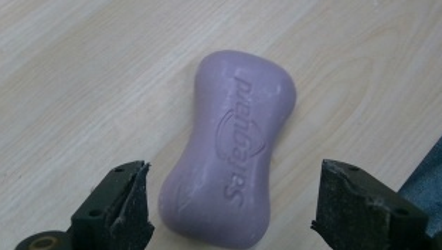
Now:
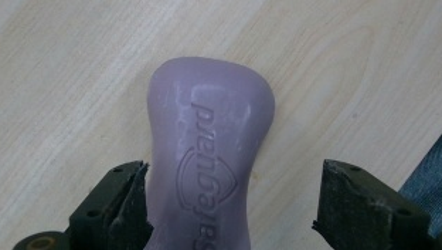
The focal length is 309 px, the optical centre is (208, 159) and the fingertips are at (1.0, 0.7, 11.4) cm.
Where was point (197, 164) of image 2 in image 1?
[234, 123]
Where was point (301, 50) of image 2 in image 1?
[315, 67]
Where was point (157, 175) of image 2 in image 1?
[199, 131]
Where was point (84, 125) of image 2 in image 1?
[135, 99]
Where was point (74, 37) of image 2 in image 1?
[138, 33]
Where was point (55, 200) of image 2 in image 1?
[99, 158]
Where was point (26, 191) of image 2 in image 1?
[75, 146]
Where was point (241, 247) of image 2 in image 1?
[265, 203]
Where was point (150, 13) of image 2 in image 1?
[201, 24]
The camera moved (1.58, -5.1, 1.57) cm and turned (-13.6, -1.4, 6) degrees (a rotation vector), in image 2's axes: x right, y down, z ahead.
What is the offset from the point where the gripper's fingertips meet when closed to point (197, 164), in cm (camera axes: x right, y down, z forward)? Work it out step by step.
In image 1: (234, 123)
Lens distortion: small
Corrected for the turn = (234, 123) rotated by (13.6, 1.4, -6) degrees = (235, 42)
Disparity in y = 42 - 164 = -122 px
Pixels from centre = 42 - 159 = -117 px
Depth = (focal length * move down - pixels from centre * move ahead) / disparity = (309 * (-5.1) - (-117) * 1.57) / (-122) = (-1575.9 - (-183.69)) / (-122) = -1392.21 / (-122) = 11.4 cm
Right of the camera = (x - centre x) * depth / focal length = (197 - 208) * 11.4 / 309 = -0.4 cm
Down from the camera = (y - centre y) * depth / focal length = (164 - 159) * 11.4 / 309 = 0.2 cm
Offset = (right, down, depth) - fingertips = (-0.4, 0.2, 11.4) - (1.0, 0.7, 11.4) = (-1.4, -0.5, 0.0) cm
Is that point where the fingertips would close? yes
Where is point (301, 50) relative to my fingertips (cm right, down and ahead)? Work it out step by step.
In image 1: (315, 67)
Lens distortion: small
Corrected for the turn = (315, 67) rotated by (13.6, 1.4, -6) degrees = (321, -35)
Disparity in y = -35 - 50 = -85 px
Pixels from centre = -35 - 159 = -194 px
Depth = (focal length * move down - pixels from centre * move ahead) / disparity = (309 * (-5.1) - (-194) * 1.57) / (-85) = (-1575.9 - (-304.58)) / (-85) = -1271.32 / (-85) = 15.0 cm
Right of the camera = (x - centre x) * depth / focal length = (301 - 208) * 15.0 / 309 = 4.5 cm
Down from the camera = (y - centre y) * depth / focal length = (50 - 159) * 15.0 / 309 = -5.3 cm
Offset = (right, down, depth) - fingertips = (4.5, -5.3, 15.0) - (1.0, 0.7, 11.4) = (3.5, -6.0, 3.6) cm
Is that point where the fingertips would close? no
